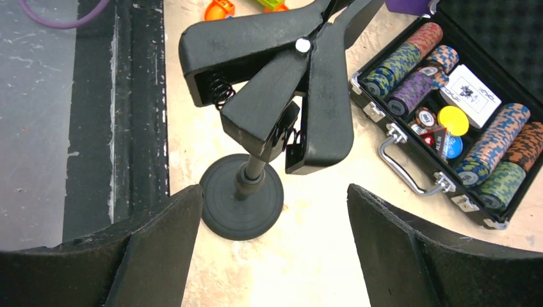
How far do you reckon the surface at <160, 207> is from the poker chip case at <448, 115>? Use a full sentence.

The surface at <160, 207> and the poker chip case at <448, 115> sit about 17.8 inches from each other.

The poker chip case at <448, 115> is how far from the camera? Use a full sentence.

The camera sees the poker chip case at <448, 115> at a depth of 16.8 inches.

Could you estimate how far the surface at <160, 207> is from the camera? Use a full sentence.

The distance from the camera to the surface at <160, 207> is 4.2 inches.

